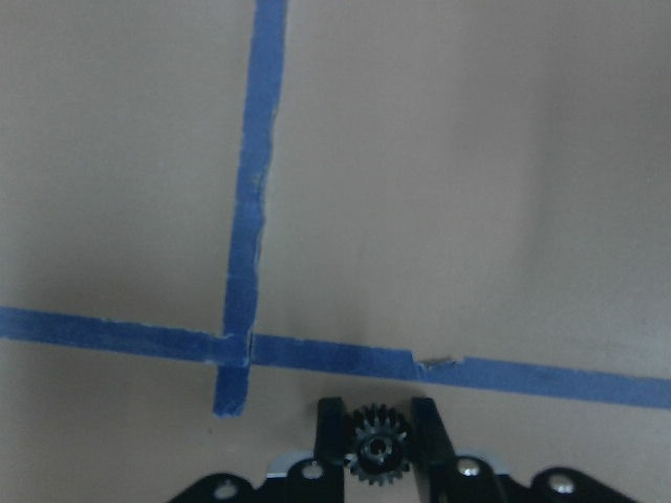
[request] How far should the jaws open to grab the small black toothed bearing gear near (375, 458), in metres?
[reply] About 0.015 metres.
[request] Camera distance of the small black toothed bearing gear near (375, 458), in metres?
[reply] About 0.136 metres.
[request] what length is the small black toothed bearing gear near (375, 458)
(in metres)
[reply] About 0.021 metres.
